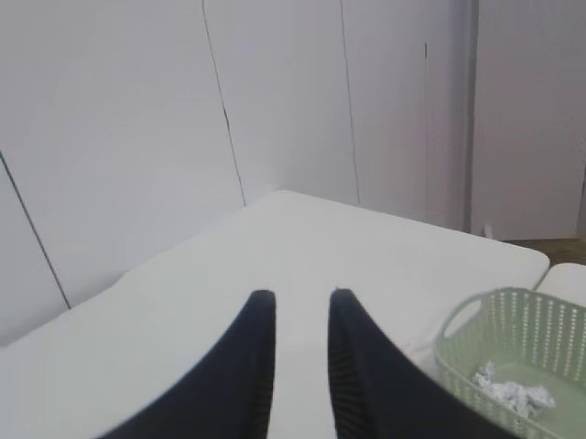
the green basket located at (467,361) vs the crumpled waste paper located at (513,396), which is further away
the green basket
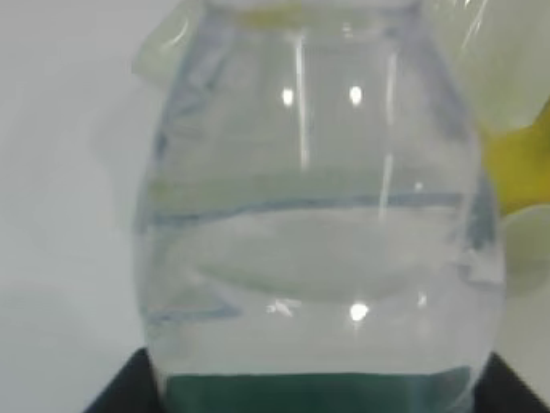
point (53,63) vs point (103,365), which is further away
point (53,63)
